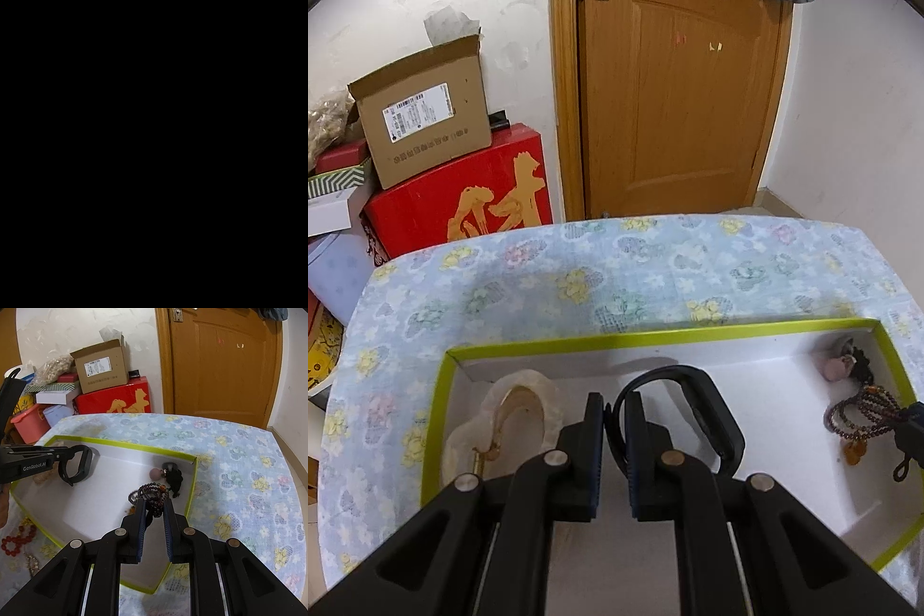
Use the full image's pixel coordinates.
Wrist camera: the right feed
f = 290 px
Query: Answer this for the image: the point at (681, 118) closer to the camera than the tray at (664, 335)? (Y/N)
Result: N
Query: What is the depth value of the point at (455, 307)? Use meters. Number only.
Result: 0.189
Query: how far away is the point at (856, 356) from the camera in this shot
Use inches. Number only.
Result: 5.7
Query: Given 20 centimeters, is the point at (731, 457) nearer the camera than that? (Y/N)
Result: Y
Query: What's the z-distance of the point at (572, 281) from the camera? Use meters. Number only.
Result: 0.203
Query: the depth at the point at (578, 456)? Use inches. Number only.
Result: 3.1
